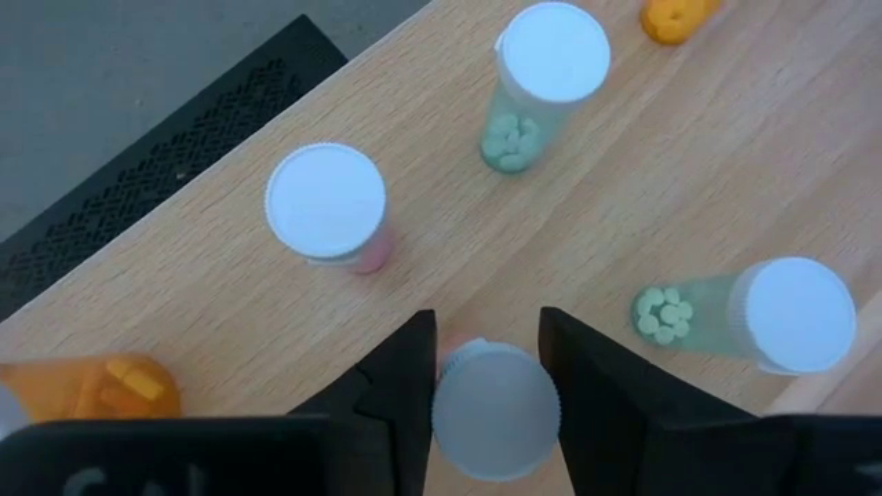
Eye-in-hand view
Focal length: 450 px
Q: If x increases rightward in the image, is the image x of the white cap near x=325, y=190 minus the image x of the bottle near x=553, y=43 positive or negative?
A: Negative
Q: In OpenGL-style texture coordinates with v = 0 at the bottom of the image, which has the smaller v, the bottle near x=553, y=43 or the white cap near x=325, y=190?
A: The white cap
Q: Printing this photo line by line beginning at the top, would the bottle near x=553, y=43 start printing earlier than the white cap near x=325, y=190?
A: Yes
